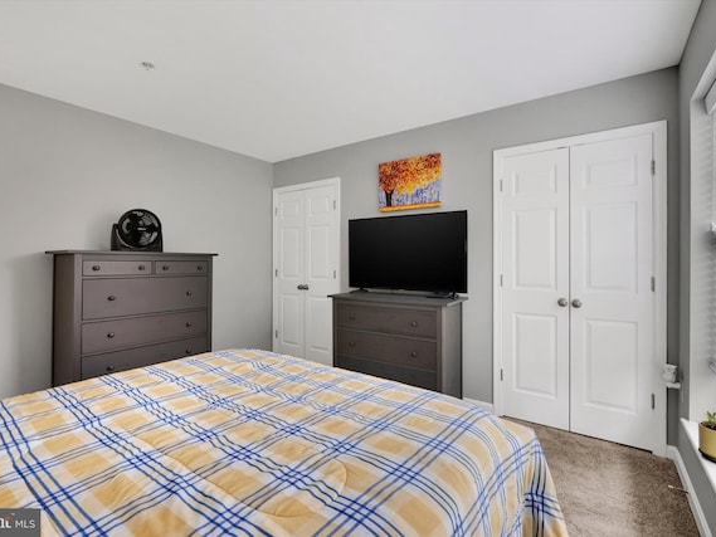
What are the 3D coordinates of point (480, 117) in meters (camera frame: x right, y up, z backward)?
(1.00, 1.24, -3.02)

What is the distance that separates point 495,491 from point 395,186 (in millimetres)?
2785

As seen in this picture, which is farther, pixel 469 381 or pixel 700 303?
pixel 469 381

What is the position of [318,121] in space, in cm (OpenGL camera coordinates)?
(-34, 129, -321)

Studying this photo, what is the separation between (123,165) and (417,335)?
113 inches

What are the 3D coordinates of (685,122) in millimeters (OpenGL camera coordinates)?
(1857, 829, -2092)

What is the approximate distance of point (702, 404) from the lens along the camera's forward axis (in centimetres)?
190

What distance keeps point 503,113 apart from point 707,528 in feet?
8.89

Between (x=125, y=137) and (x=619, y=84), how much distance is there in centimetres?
383

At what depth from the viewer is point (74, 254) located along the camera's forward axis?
8.08 ft

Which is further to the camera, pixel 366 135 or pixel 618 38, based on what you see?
pixel 366 135

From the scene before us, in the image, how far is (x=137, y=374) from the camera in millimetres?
1764

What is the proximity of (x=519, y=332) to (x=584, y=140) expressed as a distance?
57.7 inches

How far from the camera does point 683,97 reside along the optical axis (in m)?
2.14

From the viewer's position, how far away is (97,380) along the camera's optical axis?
5.47ft

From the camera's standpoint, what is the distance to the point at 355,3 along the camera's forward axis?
69.4 inches

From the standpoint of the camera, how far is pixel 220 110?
296 centimetres

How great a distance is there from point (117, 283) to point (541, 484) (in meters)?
2.84

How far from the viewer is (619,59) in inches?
88.1

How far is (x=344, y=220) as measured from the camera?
3.84m

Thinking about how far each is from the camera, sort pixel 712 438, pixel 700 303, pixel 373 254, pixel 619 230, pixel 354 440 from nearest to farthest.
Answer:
pixel 354 440, pixel 712 438, pixel 700 303, pixel 619 230, pixel 373 254

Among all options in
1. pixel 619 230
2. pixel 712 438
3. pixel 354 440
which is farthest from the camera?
pixel 619 230

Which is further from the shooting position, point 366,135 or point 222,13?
point 366,135
